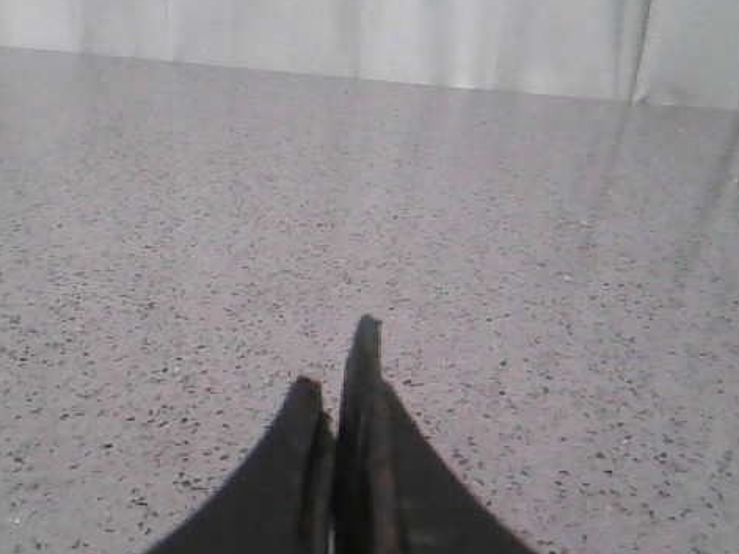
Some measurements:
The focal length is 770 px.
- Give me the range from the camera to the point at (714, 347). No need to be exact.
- 32 cm.
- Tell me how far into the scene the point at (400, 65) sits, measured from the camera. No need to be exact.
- 74 cm.
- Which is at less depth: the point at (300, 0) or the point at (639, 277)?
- The point at (639, 277).
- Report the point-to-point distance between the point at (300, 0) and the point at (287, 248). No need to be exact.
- 42 cm.
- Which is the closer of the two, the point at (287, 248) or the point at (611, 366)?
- The point at (611, 366).
